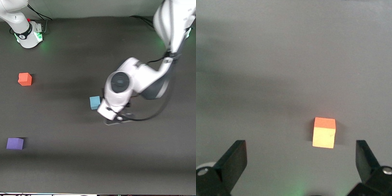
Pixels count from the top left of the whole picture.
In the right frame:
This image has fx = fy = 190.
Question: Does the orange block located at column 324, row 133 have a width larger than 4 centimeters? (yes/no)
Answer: Yes

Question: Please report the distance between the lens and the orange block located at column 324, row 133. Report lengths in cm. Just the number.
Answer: 52.2

